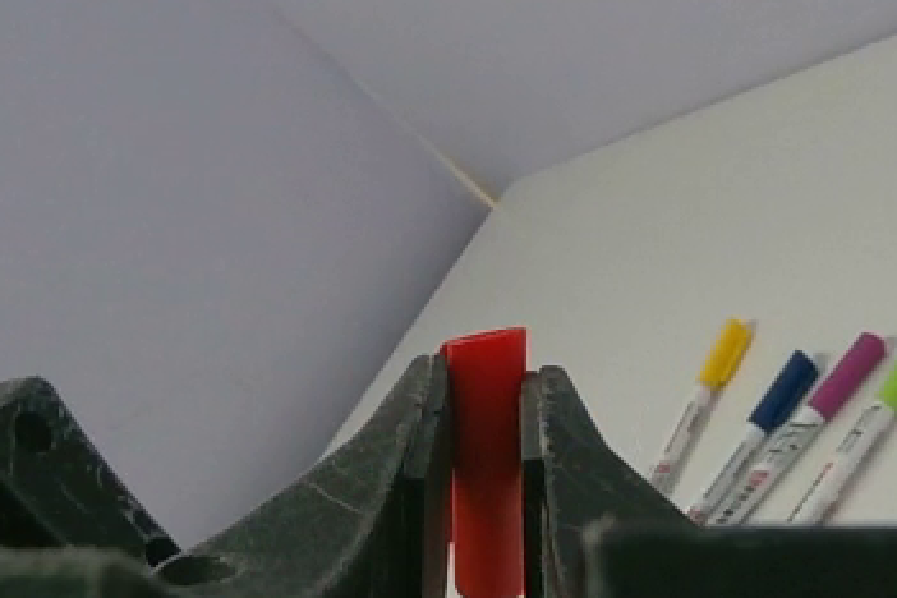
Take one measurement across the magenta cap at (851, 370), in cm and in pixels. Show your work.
True size ≈ 4.1 cm
Edge pixels: (819, 410), (879, 337)
Size in pixels = √((879 - 819)² + (410 - 337)²) = 94 px
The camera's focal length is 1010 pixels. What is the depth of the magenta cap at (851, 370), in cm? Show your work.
Distance = focal length · true size / size in pixels = 1010 · 4.1 / 94 = 44.1 cm
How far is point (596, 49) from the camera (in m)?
0.779
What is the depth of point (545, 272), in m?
0.766
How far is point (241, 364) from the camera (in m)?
0.874
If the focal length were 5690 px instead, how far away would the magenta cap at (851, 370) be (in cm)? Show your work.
Distance = focal length · true size / size in pixels = 5690 · 4.1 / 94 = 248.2 cm
